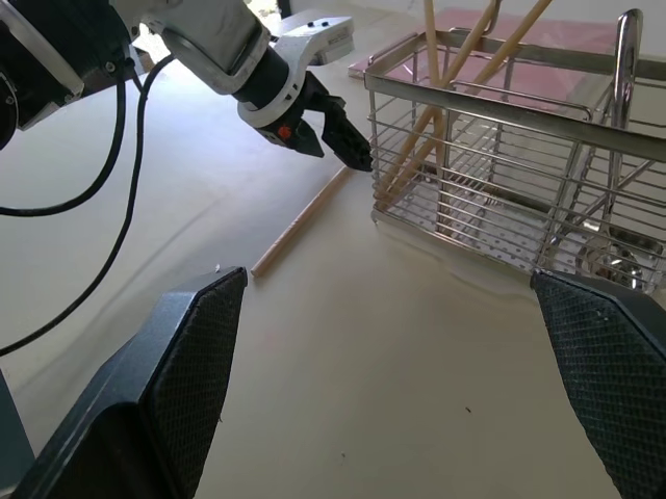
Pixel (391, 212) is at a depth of 36.9 cm.
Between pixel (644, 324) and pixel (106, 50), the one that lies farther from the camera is pixel (106, 50).
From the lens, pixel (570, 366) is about 8.4 cm away.
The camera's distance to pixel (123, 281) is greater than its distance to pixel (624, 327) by 28.5 cm.
